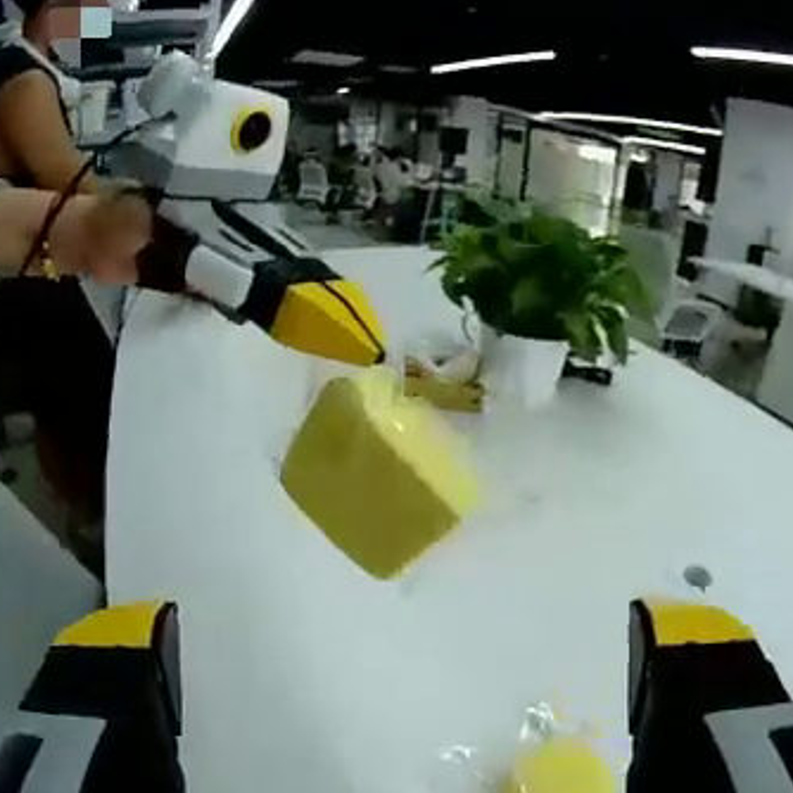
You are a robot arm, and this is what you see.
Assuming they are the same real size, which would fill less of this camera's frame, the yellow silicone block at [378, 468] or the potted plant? The potted plant.
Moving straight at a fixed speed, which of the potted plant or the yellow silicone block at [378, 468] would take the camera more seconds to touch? The potted plant.
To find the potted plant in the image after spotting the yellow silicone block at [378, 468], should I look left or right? Right.
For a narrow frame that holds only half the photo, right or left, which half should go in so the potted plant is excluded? Left.
